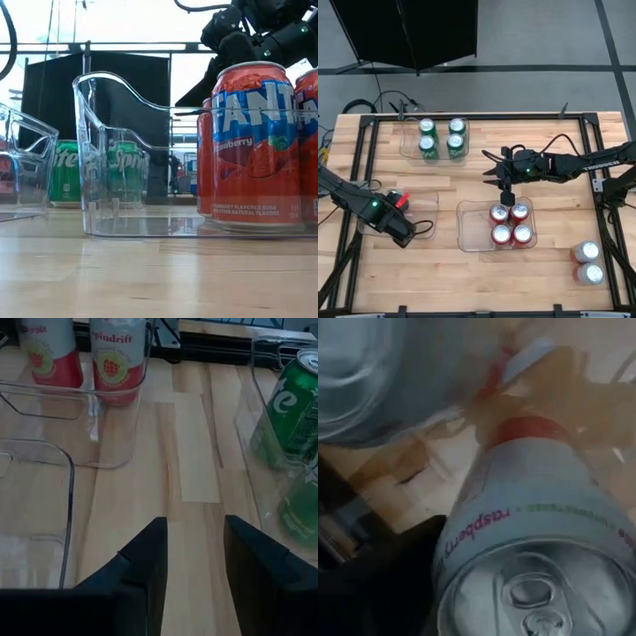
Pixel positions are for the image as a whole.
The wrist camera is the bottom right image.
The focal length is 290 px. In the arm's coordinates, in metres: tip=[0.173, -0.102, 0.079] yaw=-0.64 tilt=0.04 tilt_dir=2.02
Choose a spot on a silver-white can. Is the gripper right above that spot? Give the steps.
Silver-white can: pixel (540, 530)
Where the gripper would land: (542, 529)
Gap right in the picture ≈ -0.003 m
Gap up in the picture ≈ 0.020 m
Picture right, in the arm's axes = (cos(yaw), sin(yaw)) = (cos(-0.64), sin(-0.64)) = (0.802, -0.597)
Picture up, in the arm's axes = (-sin(yaw), cos(yaw)) = (0.597, 0.802)
Move = gap right * picture right + gap up * picture up = -0.003 * (0.802, -0.597) + 0.020 * (0.597, 0.802) = (0.010, 0.018) m
Goal = tip + move = (0.173, -0.102) + (0.010, 0.018) = (0.183, -0.084) m
Distance to move = sqrt(0.010^2 + 0.018^2) = 0.021 m
Lined up (within 0.02 m)? 0.021 >= 0.02, so no
